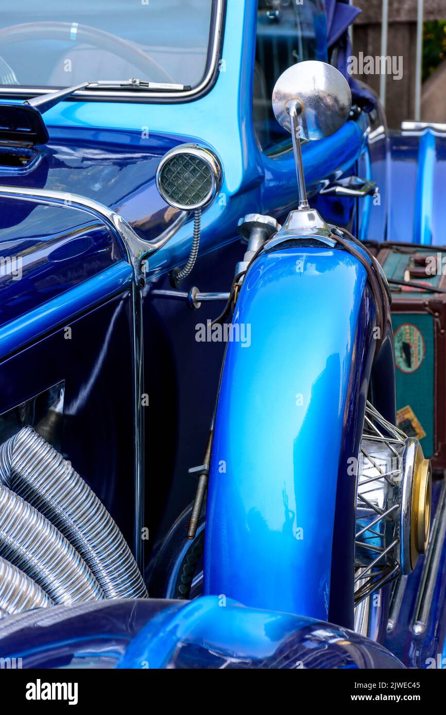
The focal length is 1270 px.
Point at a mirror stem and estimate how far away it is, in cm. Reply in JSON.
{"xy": [298, 156], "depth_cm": 209.3}
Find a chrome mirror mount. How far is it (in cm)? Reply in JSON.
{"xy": [310, 108], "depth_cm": 212.4}
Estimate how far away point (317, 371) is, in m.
1.965
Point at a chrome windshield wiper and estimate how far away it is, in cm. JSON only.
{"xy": [137, 85], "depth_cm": 255.3}
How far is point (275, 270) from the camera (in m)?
2.065
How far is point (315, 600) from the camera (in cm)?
190.7
